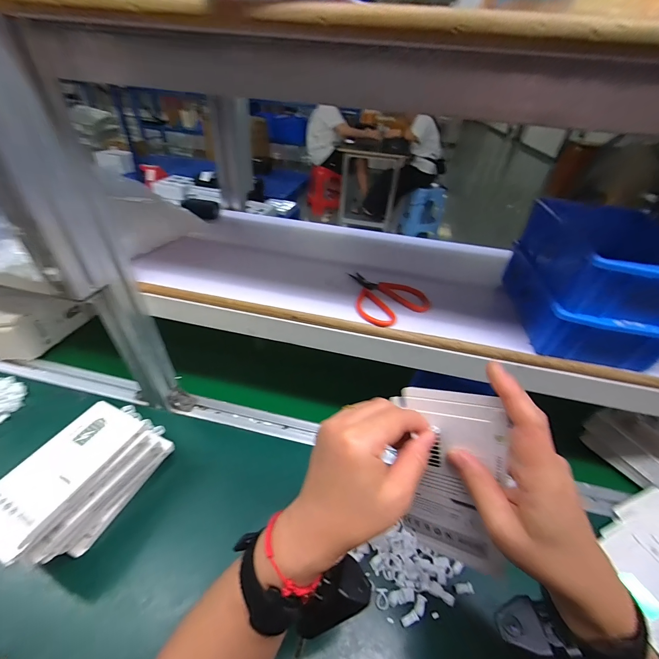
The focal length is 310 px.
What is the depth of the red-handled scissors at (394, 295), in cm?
42.7
